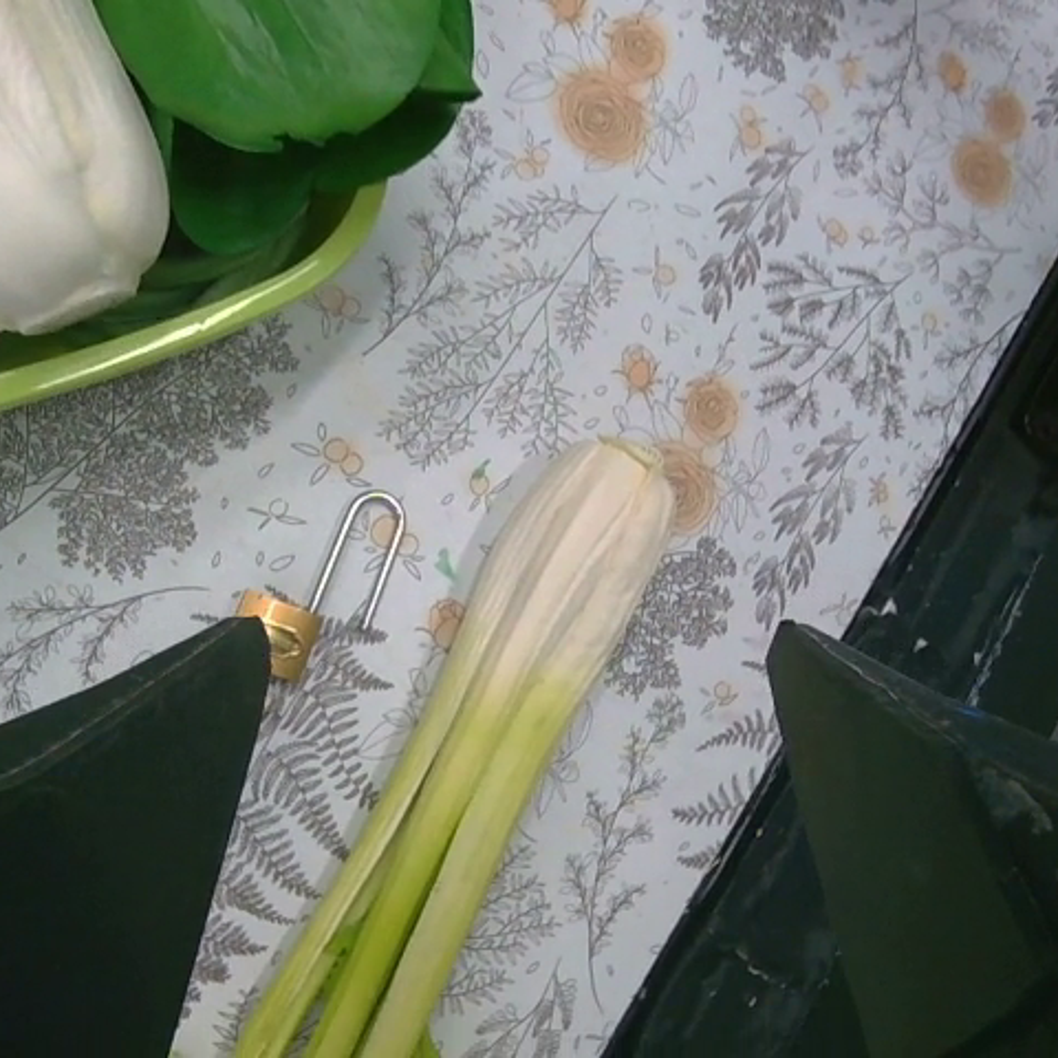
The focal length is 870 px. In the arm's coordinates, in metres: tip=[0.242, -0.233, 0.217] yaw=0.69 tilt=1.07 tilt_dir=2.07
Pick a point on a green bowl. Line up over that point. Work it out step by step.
Green bowl: pixel (23, 375)
Where the gripper would land: (357, 657)
Gap right in the picture ≈ -0.105 m
Gap up in the picture ≈ 0.072 m
Picture right, in the arm's axes = (cos(yaw), sin(yaw)) = (cos(0.69), sin(0.69)) = (0.771, 0.637)
Picture up, in the arm's axes = (-sin(yaw), cos(yaw)) = (-0.637, 0.771)
Move = gap right × picture right + gap up × picture up = -0.105 × (0.771, 0.637) + 0.072 × (-0.637, 0.771) = (-0.127, -0.011) m
New position = tip + move = (0.242, -0.233) + (-0.127, -0.011) = (0.115, -0.244) m
Distance to move = √((-0.127)² + (-0.011)²) = 0.127 m
Lined up already (within 0.02 m)? 0.127 ≥ 0.02, so no
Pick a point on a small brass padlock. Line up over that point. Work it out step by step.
Small brass padlock: pixel (292, 627)
Where the gripper would land: (357, 657)
Gap right in the picture ≈ -0.027 m
Gap up in the picture ≈ 0.010 m
Picture right, in the arm's axes = (cos(yaw), sin(yaw)) = (cos(0.69), sin(0.69)) = (0.771, 0.637)
Picture up, in the arm's axes = (-sin(yaw), cos(yaw)) = (-0.637, 0.771)
Move = gap right × picture right + gap up × picture up = -0.027 × (0.771, 0.637) + 0.010 × (-0.637, 0.771) = (-0.027, -0.009) m
New position = tip + move = (0.242, -0.233) + (-0.027, -0.009) = (0.215, -0.242) m
Distance to move = √((-0.027)² + (-0.009)²) = 0.028 m
Lined up already (within 0.02 m)? 0.028 ≥ 0.02, so no
